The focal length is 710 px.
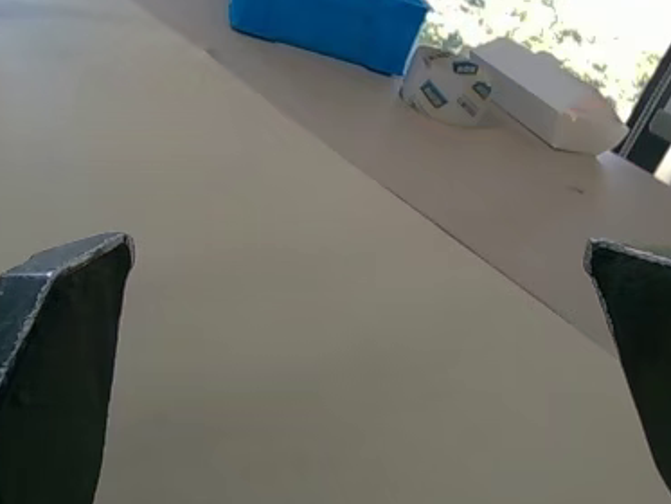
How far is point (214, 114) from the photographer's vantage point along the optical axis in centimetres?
47.6

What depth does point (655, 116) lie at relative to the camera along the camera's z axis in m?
0.82

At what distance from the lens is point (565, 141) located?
690mm

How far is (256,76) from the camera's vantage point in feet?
1.88

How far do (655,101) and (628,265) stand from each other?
819 millimetres

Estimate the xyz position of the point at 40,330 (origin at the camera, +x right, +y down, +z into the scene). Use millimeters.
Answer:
(-30, 8, 71)

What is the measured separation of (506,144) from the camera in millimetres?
653

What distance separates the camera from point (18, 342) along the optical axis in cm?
6.7

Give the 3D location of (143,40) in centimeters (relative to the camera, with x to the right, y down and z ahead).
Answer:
(-15.5, -16.9, 54.9)

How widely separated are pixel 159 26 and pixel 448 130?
0.896 feet

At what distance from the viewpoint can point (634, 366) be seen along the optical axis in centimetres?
9.6

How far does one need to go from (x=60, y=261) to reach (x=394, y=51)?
664mm

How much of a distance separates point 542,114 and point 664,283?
2.059 ft

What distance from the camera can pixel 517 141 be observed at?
2.220 ft

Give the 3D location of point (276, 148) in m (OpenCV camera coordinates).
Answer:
(-0.039, -0.068, 0.462)

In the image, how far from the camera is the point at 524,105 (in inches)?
26.94

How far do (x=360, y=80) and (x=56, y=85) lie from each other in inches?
12.56
